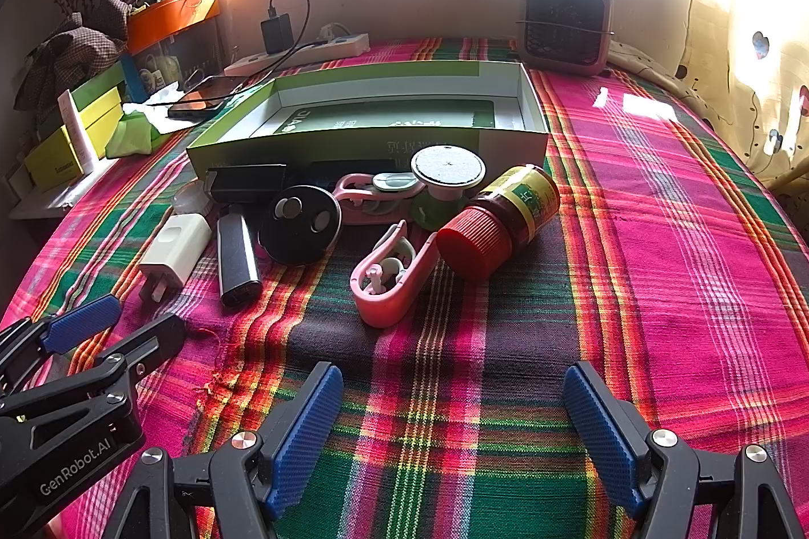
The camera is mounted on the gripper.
Operator: Do you know how wide the red cap at pixel (473,242) is (centimeters)? Return JSON.
Robot: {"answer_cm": 2.8}
Operator: What's nearer the camera in this picture, the black round disc at pixel (301,224) or the green box at pixel (371,111)? Return JSON.
Robot: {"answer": "black round disc"}
Operator: Which sits further from the lens, the small heater at pixel (565,26) or the red cap at pixel (473,242)? Return JSON.
Robot: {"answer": "small heater"}
